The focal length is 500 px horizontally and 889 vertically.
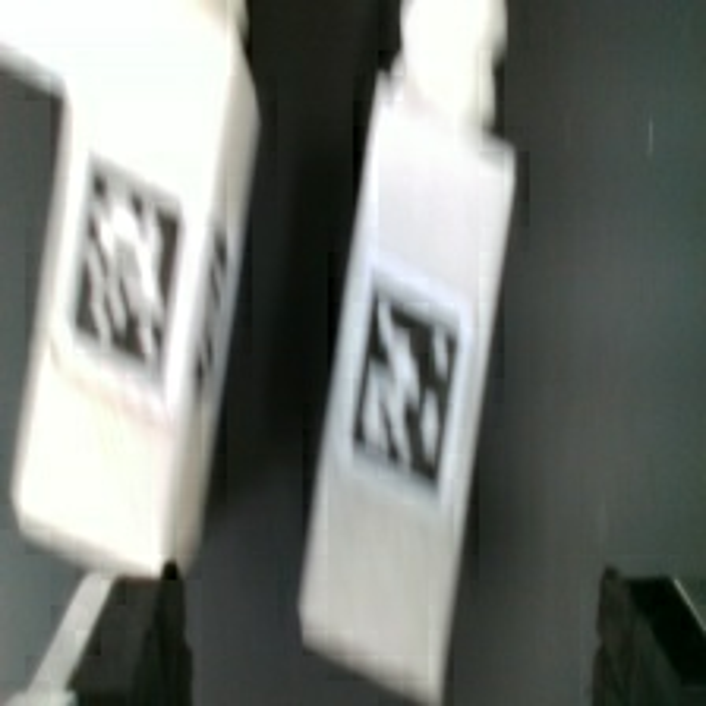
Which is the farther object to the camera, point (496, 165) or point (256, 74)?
point (256, 74)

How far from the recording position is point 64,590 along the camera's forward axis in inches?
5.11

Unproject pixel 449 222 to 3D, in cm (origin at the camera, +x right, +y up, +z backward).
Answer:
(1.9, 1.5, -10.5)

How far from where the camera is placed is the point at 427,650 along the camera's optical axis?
0.341ft

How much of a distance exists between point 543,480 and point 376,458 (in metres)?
0.059

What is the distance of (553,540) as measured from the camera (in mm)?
138

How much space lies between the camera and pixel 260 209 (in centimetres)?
13.2

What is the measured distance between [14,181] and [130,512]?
0.067 m

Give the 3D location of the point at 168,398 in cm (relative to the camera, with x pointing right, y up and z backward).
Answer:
(-3.8, -0.6, -10.1)

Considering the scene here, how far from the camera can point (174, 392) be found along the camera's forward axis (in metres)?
0.101

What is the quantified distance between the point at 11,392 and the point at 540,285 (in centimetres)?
14.1

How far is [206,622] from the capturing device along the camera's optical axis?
5.18 inches

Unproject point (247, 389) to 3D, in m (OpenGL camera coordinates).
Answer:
(-0.029, -0.006, -0.132)

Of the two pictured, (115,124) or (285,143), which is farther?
(285,143)

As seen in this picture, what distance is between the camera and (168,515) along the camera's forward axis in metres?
0.102

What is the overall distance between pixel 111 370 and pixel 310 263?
0.169ft

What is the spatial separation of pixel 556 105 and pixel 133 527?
121 mm

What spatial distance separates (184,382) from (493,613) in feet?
0.291

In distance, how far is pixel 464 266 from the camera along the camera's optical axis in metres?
0.105

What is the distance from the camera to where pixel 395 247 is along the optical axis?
4.09 inches
